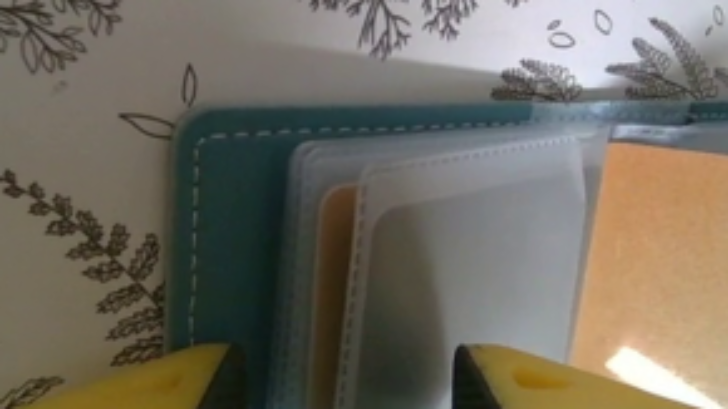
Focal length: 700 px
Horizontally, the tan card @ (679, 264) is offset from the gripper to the right.
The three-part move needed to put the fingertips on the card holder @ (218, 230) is 2 cm to the left, 2 cm up and 1 cm forward.
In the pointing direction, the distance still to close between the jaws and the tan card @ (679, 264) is 3 cm.
